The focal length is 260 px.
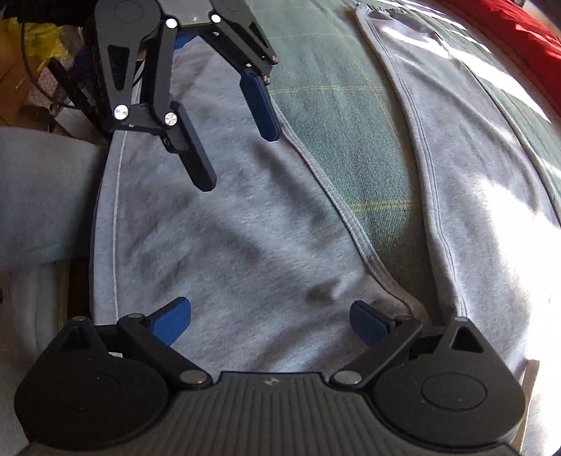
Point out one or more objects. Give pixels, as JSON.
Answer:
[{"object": "red cloth", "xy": [519, 39]}, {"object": "grey sleeve", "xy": [39, 196]}]

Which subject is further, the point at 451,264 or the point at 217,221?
the point at 217,221

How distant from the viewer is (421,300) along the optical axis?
164 mm

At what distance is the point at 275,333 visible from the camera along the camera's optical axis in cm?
17.4

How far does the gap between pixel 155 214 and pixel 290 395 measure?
211 millimetres

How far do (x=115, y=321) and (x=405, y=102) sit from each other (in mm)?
364

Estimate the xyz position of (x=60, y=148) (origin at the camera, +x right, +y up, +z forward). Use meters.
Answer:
(-0.315, 0.140, 0.277)

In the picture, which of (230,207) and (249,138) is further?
(249,138)

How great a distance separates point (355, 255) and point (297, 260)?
0.139 ft

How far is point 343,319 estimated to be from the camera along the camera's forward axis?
16.9 cm

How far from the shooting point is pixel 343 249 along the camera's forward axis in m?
0.184

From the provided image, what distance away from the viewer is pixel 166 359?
0.064m

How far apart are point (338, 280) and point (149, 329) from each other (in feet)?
0.426

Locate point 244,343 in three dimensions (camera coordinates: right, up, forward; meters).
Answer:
(-0.018, -0.071, 0.173)

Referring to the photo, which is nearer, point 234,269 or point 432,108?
point 234,269

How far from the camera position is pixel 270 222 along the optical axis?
7.98 inches

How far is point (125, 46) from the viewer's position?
84mm

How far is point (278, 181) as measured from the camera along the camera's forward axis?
0.701 ft
